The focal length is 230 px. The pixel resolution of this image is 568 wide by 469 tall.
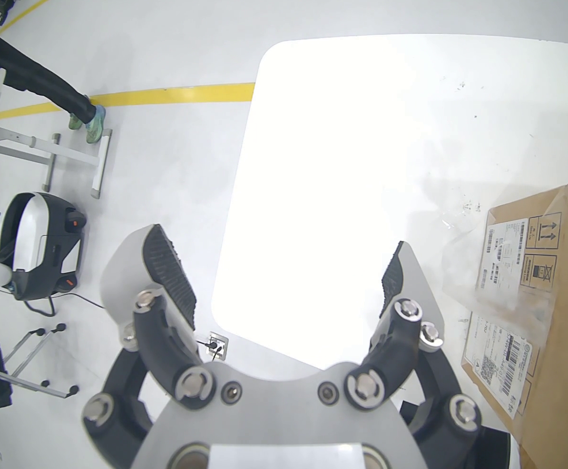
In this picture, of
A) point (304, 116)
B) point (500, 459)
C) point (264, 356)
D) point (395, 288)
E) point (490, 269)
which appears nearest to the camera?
point (395, 288)

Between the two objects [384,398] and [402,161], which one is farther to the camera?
[402,161]

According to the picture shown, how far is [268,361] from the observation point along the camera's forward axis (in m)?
1.044

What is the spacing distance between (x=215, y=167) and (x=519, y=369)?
127.1cm

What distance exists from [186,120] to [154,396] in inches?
64.22

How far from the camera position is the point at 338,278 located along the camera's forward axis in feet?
1.267

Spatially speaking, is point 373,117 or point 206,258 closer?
point 373,117

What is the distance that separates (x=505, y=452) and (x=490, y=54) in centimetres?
88.2

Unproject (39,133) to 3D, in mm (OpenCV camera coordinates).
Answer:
(-2144, -886, 1796)

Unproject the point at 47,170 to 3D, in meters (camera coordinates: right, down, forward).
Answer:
(-1.947, -0.523, 1.722)

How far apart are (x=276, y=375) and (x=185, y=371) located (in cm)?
114.2

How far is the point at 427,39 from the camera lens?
1.145ft

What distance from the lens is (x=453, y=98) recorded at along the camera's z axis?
338 mm

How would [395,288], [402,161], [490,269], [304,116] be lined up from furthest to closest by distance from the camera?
[304,116]
[402,161]
[490,269]
[395,288]

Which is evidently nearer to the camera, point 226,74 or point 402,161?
point 402,161

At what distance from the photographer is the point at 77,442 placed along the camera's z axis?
148.5 centimetres

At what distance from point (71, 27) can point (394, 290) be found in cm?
321.3

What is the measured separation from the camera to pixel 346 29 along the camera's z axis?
1029 mm

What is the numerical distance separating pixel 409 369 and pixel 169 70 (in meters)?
1.834

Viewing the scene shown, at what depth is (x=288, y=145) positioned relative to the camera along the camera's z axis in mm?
422

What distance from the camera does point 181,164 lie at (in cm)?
128.5

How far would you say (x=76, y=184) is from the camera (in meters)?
1.586

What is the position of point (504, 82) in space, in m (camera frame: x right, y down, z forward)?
(0.335, -0.231, 0.313)
